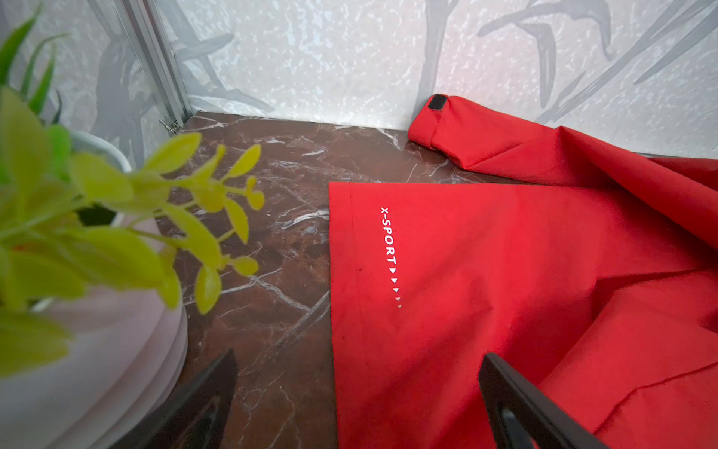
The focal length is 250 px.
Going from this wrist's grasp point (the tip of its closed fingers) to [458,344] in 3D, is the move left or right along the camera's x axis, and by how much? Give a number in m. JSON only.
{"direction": "right", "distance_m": 0.069}

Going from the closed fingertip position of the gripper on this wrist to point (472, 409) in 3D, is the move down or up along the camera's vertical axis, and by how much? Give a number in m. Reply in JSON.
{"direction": "down", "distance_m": 0.050}

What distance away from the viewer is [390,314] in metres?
0.191

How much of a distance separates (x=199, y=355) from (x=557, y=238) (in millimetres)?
314

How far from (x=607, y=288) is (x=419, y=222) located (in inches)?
6.37

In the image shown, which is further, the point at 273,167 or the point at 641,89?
the point at 641,89

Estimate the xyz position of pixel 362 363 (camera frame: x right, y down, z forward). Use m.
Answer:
(0.003, 0.088, 0.168)

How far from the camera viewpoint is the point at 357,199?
0.252 meters

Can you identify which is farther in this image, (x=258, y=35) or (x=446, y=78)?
(x=446, y=78)

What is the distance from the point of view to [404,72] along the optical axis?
38.8cm

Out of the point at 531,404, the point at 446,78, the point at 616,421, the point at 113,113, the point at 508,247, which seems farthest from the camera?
the point at 446,78

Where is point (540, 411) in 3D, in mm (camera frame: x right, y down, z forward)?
(48, 45, 65)

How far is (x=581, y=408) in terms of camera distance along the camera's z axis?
0.122m

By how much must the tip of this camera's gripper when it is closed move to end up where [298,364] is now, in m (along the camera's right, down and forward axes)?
(-0.039, 0.037, 0.074)

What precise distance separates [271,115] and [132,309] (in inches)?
15.52

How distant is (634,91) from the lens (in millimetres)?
411

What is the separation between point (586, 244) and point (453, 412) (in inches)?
8.03

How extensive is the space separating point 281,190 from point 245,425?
19.9 centimetres

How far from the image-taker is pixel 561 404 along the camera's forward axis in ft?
0.397

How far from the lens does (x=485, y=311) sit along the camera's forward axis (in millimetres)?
183

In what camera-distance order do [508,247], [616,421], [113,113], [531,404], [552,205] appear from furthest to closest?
[113,113]
[552,205]
[508,247]
[616,421]
[531,404]

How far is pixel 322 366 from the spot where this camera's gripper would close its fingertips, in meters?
0.088

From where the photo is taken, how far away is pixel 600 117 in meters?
0.438

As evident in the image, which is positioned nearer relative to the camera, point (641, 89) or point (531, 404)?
point (531, 404)

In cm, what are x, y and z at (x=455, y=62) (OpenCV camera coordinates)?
(14.8, -22.8, 38.1)

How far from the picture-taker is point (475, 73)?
392 mm

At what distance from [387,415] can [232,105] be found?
45.0 centimetres
